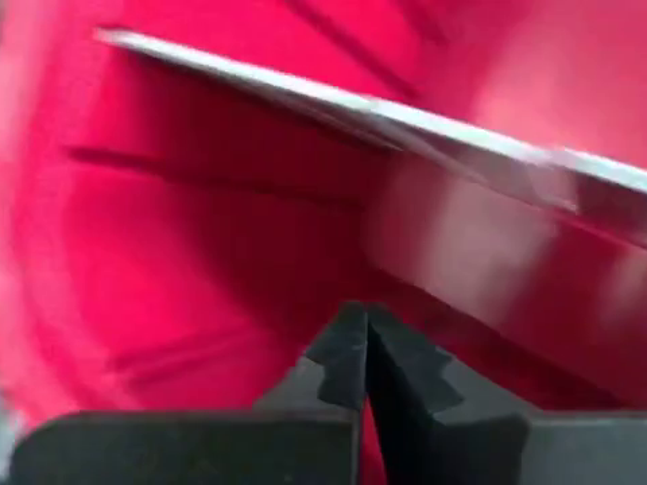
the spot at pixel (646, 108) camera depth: 170 millimetres
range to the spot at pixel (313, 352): 77 millimetres
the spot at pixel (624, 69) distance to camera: 173 millimetres
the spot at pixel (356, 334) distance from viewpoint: 85 millimetres
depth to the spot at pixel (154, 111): 125 millimetres
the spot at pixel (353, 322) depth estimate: 92 millimetres
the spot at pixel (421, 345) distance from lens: 80 millimetres
